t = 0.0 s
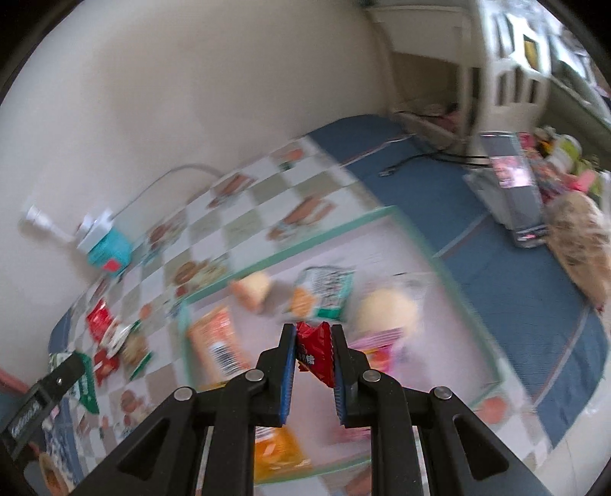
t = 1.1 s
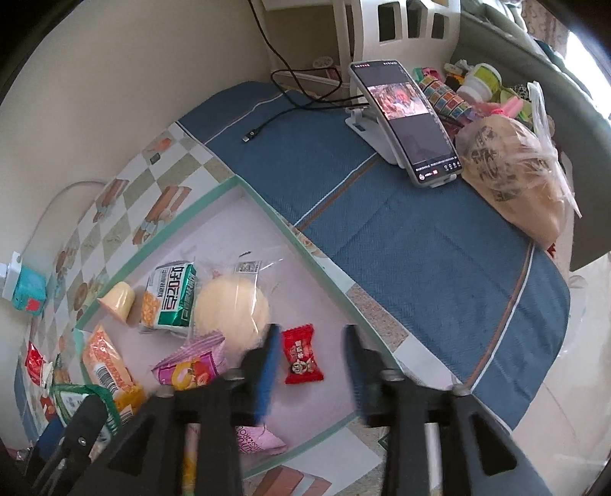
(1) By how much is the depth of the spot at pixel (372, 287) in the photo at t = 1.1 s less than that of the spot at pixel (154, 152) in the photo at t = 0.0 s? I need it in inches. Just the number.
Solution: 6.2
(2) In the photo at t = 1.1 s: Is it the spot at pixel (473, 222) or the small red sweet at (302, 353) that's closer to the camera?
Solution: small red sweet at (302, 353)
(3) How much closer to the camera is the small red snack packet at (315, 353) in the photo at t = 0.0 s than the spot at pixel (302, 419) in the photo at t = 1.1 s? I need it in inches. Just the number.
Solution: 1.9
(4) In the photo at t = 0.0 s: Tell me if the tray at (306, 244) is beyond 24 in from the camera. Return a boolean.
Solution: False
